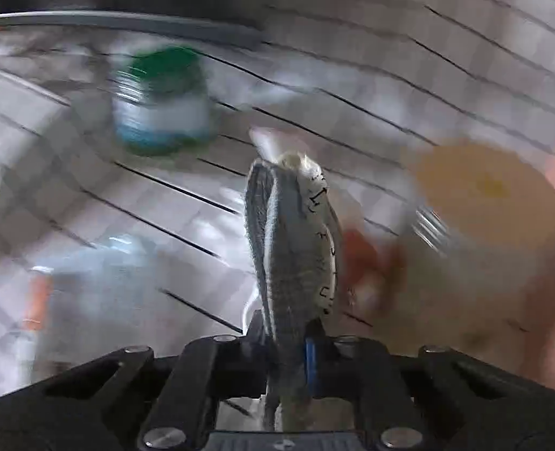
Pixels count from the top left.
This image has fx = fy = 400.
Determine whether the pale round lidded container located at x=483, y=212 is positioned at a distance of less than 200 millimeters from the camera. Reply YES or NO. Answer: YES.
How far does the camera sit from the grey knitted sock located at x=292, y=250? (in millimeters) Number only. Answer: 102
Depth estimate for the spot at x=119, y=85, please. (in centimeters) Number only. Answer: 26.8
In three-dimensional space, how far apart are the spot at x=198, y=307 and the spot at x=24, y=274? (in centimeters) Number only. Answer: 12.8
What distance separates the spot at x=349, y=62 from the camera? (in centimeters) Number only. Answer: 31.8
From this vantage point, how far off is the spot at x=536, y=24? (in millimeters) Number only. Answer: 236
